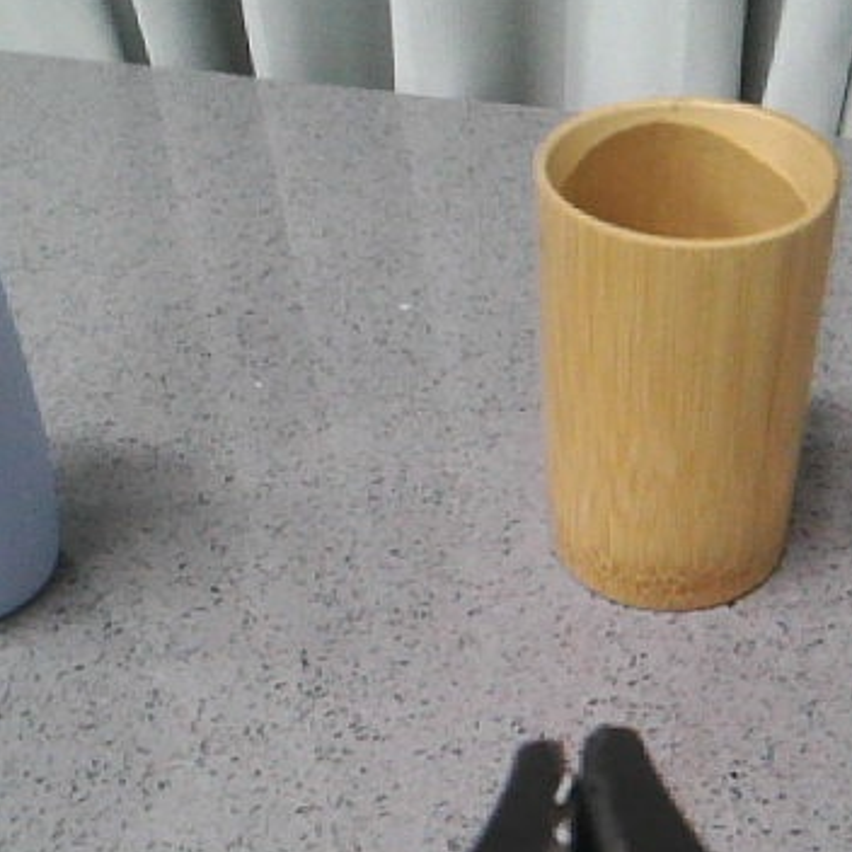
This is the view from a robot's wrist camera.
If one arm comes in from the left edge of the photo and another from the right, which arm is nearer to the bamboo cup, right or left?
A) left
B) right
B) right
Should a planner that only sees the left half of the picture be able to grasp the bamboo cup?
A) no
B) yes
A) no
